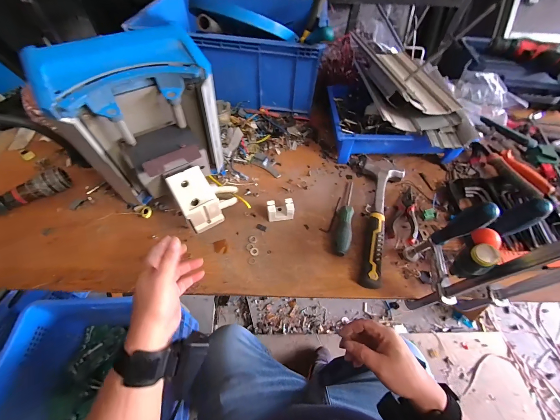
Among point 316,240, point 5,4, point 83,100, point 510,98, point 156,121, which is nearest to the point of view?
point 83,100

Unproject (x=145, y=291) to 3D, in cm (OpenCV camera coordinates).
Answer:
(-16.2, 9.8, 29.2)

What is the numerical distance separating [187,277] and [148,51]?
348mm

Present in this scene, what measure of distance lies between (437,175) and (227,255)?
0.53 meters

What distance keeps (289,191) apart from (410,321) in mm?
880

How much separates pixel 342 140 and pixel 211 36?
1.230ft

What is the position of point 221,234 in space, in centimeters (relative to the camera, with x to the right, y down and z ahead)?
(-12.0, 5.0, 49.1)

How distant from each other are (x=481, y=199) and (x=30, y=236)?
0.92 meters

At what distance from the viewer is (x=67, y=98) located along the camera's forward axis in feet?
0.98

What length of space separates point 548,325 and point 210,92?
60.09 inches

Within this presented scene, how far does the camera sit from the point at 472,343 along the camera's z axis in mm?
957

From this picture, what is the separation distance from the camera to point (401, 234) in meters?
0.50

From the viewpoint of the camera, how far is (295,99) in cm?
65.2

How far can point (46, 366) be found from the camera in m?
0.75

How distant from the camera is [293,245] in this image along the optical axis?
18.99 inches

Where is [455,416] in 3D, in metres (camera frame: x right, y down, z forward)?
(0.218, 0.255, 0.300)

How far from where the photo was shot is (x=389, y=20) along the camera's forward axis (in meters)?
1.01

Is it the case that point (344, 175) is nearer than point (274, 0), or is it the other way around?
point (344, 175)

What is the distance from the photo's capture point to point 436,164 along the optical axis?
0.61 meters

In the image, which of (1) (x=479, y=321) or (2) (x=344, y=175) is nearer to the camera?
(2) (x=344, y=175)

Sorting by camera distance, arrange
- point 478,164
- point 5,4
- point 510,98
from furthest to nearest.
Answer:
1. point 5,4
2. point 510,98
3. point 478,164

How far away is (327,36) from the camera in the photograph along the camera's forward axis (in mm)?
498
